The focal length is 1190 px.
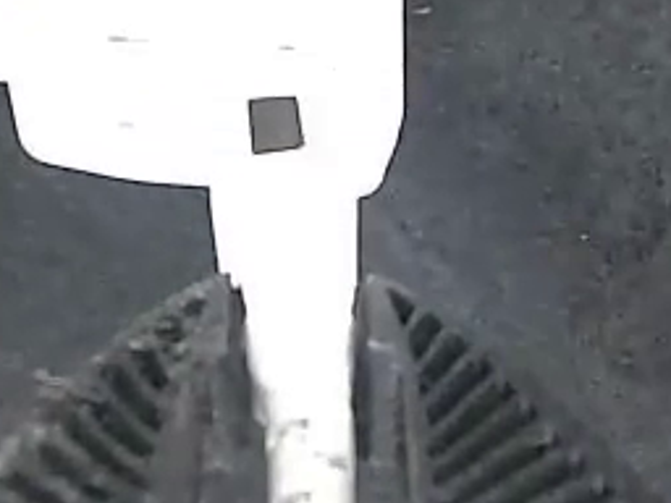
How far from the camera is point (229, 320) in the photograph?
0.124 metres

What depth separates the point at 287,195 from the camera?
0.127 meters

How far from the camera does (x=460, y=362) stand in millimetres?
115

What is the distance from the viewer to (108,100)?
13.0 cm

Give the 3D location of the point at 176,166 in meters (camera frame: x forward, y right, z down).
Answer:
(0.131, -0.017, -0.009)

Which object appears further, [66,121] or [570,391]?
[570,391]

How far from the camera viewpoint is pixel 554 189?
0.545ft

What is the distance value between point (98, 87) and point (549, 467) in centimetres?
6.4

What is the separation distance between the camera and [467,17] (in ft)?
0.498

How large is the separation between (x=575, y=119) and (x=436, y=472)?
7.2 cm

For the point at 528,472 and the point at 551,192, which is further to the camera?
the point at 551,192

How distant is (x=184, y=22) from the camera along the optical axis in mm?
124

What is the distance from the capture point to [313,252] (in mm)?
128

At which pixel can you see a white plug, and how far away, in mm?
(200, 56), 125 mm

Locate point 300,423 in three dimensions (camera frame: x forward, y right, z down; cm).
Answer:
(12.5, -0.4, 1.8)

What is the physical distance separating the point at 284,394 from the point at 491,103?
0.055 meters

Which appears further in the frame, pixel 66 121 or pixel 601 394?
pixel 601 394

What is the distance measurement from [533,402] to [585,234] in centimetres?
6.7
